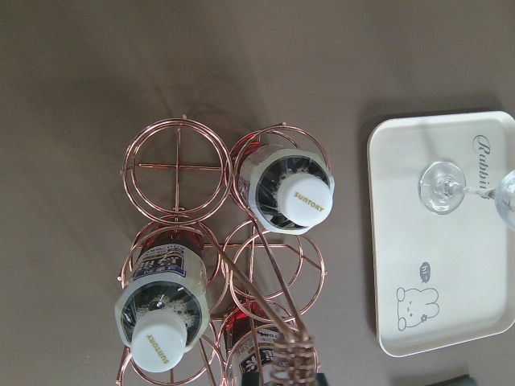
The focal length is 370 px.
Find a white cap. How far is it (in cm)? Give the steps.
Location: (158, 343)
Opposite edges: (132, 340), (186, 340)
Size in pixels = 186 - 132 = 54 px
Actual size ≈ 3.0 cm
Distance from the camera = focal length * actual size / size in pixels = 370 * 3.0 / 54 = 20.6 cm
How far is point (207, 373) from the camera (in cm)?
44.1
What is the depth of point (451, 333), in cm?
51.7
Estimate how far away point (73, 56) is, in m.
0.379
